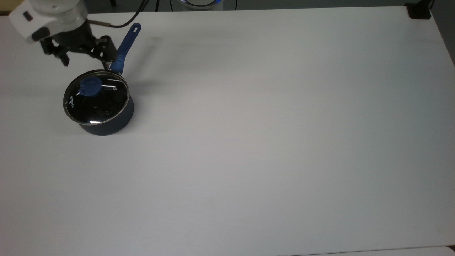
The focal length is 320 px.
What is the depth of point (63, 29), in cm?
57.6
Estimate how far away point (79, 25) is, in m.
0.587
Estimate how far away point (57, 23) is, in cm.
55.5
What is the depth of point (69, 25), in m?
0.572
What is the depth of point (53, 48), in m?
0.698
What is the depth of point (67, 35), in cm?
59.9
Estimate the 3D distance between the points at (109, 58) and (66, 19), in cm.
15.3
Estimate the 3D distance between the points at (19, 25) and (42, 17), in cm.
4.1
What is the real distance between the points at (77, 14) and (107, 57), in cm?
14.2
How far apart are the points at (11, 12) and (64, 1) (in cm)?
10.6
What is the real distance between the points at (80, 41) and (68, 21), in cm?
7.0
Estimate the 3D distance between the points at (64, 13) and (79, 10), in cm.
2.9
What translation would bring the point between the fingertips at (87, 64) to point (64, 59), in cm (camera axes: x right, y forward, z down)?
-4.0, -2.6, -0.7
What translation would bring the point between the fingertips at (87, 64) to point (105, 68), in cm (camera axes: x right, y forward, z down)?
4.7, -1.0, 1.0
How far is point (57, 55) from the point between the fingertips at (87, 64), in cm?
6.9
